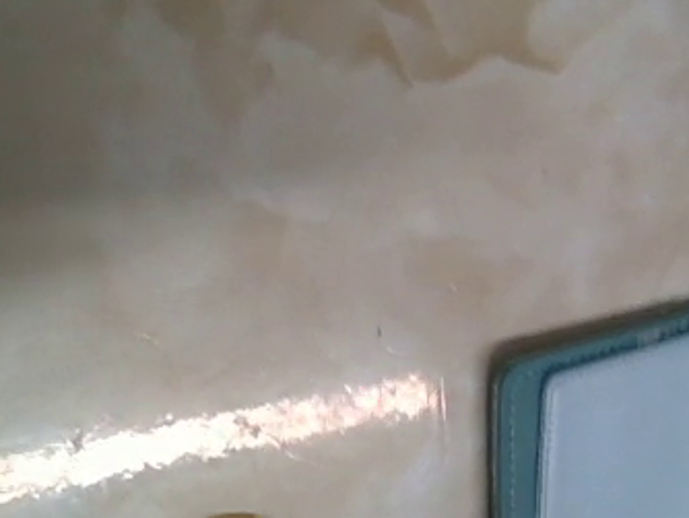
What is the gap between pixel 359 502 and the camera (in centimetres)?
16.7

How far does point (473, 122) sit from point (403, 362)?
0.161ft

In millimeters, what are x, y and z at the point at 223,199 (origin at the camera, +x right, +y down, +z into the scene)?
(-20, -10, 138)

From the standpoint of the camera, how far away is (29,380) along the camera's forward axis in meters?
0.132

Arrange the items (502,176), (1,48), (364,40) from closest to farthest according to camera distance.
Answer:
(1,48) → (364,40) → (502,176)

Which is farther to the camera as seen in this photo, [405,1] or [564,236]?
[564,236]

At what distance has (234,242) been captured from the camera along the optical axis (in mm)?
141

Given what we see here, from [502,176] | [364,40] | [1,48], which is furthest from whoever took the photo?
[502,176]

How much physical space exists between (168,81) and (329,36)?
0.095 ft

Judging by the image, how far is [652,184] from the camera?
181mm

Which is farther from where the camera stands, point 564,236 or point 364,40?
point 564,236

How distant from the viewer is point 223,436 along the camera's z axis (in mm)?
149

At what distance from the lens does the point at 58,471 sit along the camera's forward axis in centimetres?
13.8

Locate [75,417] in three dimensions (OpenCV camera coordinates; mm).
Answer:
(-45, 26, 136)

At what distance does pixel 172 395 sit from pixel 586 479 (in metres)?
0.098

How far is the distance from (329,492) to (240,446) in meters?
0.023

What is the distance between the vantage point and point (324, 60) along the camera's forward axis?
140 millimetres

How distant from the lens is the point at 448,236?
0.160 metres

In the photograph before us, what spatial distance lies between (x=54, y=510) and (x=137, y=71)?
2.93 inches

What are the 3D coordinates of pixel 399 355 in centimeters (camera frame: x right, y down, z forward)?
(1.1, 1.9, 16.2)

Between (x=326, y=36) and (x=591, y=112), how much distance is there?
6.2cm

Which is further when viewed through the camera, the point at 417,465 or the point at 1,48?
the point at 417,465

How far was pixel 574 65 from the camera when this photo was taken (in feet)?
0.536
